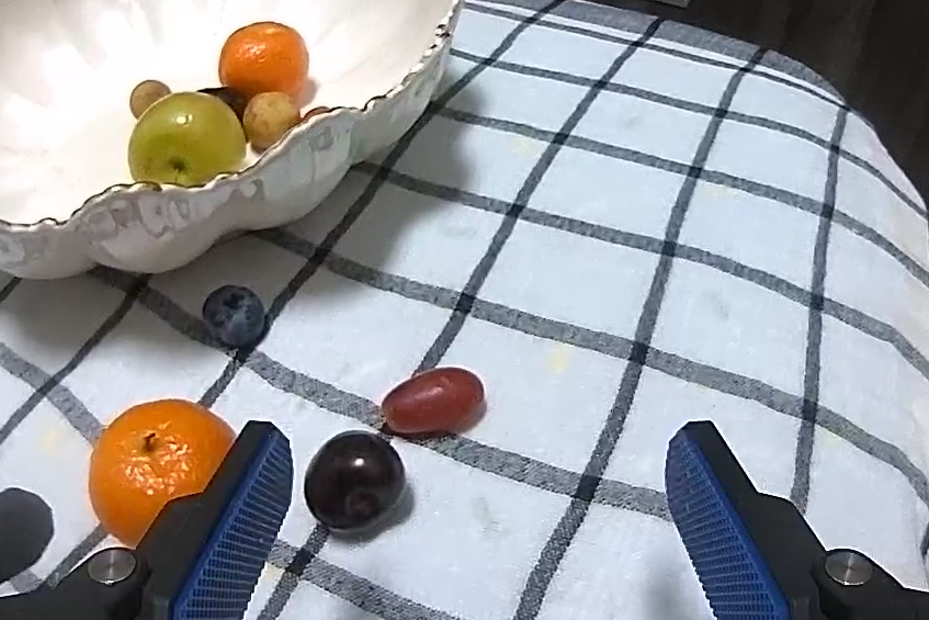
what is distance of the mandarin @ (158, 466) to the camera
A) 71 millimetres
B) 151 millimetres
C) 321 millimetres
B) 151 millimetres
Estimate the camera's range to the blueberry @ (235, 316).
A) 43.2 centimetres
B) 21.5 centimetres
B) 21.5 centimetres
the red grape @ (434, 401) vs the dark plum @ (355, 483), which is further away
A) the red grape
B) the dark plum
A) the red grape
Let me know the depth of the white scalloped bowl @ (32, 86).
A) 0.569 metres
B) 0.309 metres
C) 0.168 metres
B) 0.309 metres
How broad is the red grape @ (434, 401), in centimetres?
2.0 centimetres
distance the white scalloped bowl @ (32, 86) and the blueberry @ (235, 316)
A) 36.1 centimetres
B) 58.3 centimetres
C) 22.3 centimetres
C) 22.3 centimetres
